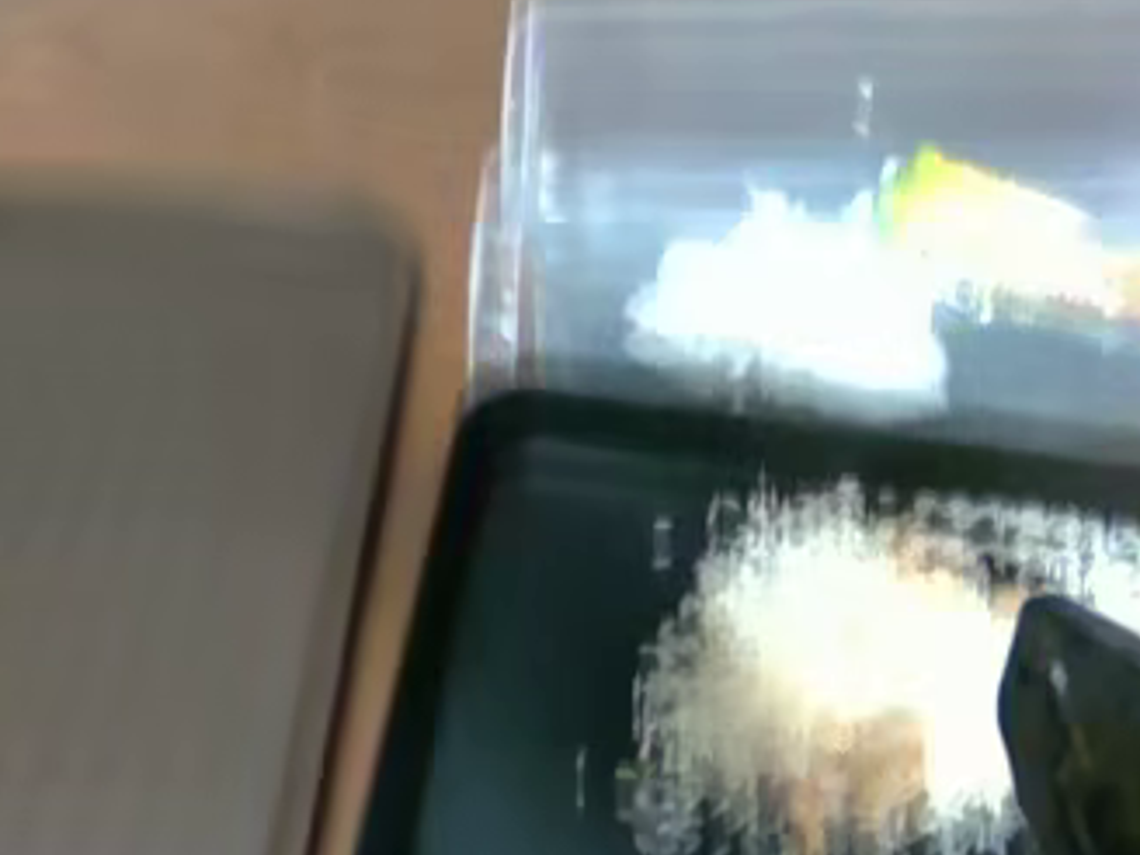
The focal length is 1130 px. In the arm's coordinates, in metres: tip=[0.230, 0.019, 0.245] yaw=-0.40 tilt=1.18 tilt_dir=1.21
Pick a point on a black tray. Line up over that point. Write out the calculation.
Black tray: pixel (491, 835)
Where the gripper would land: below the picture
Error right in the picture ≈ -0.003 m
Error up in the picture ≈ 0.065 m
Picture right, in the arm's axes = (cos(yaw), sin(yaw)) = (cos(-0.40), sin(-0.40)) = (0.921, -0.389)
Picture up, in the arm's axes = (-sin(yaw), cos(yaw)) = (0.389, 0.921)
Move = error right · picture right + error up · picture up = -0.003 · (0.921, -0.389) + 0.065 · (0.389, 0.921) = (0.023, 0.061) m
New position = tip + move = (0.230, 0.019) + (0.023, 0.061) = (0.253, 0.080) m
Distance to move = √(0.023² + 0.061²) = 0.065 m
Lined up before the move (within 0.02 m)? 0.065 ≥ 0.02, so no
